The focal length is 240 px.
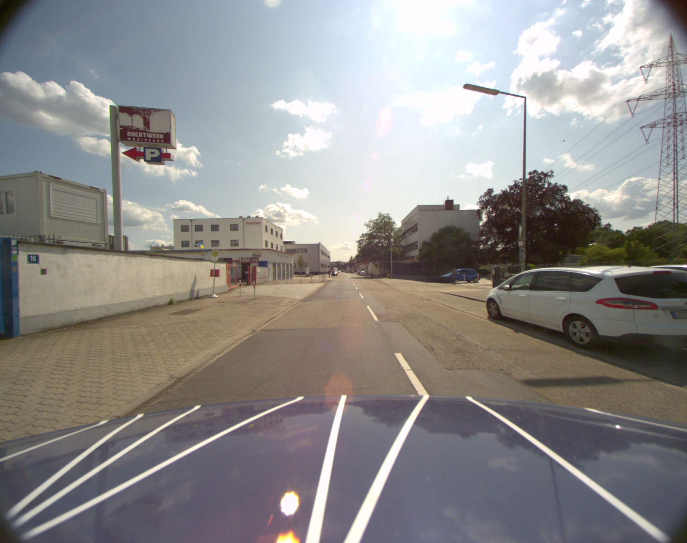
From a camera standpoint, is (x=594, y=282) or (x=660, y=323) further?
(x=594, y=282)

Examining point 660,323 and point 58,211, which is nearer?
point 660,323

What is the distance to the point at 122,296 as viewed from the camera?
302 inches

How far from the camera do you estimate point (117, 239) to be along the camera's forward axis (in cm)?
827

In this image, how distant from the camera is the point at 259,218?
2193 inches

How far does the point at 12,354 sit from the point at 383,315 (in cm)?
869

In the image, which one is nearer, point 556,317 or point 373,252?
point 556,317

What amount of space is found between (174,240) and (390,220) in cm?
4955

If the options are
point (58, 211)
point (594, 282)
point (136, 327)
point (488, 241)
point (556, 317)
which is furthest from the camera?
point (488, 241)

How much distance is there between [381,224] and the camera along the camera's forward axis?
53.8 metres

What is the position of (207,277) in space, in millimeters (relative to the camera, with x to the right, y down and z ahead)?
(-7728, 360, 13818)

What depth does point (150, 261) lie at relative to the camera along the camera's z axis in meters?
9.05

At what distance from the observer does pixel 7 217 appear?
412 inches

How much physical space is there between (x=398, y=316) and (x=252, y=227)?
53.7 meters

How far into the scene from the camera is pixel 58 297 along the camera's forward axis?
19.0ft

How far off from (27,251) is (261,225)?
2081 inches

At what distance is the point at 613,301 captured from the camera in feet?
13.9

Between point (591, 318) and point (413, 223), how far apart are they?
155ft

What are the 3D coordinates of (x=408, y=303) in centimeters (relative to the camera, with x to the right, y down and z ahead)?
(320, 158, 1203)

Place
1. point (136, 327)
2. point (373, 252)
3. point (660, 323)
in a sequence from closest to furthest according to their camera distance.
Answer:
point (660, 323) < point (136, 327) < point (373, 252)

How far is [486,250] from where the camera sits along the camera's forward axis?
38157 mm

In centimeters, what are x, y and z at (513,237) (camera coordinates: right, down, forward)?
(2425, -478, 3459)

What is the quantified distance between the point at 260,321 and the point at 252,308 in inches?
106
